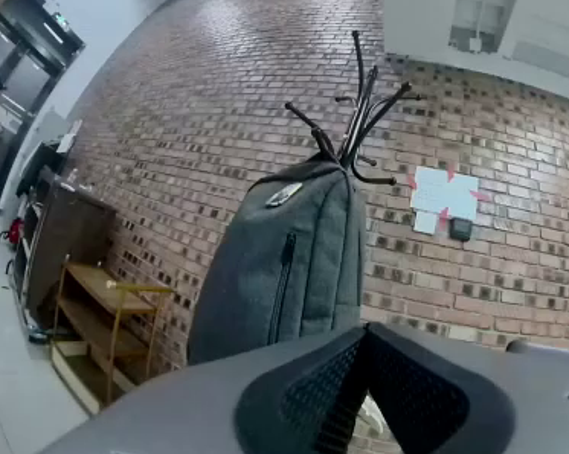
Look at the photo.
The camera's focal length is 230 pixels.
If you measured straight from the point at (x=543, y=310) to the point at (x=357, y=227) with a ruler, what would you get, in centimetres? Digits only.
98.9

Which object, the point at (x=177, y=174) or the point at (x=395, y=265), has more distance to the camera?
point at (x=177, y=174)

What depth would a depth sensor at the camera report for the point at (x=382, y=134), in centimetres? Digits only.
99.1

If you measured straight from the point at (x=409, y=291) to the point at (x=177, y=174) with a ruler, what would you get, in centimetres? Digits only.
143.8

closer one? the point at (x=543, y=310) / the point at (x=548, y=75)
point at (x=543, y=310)

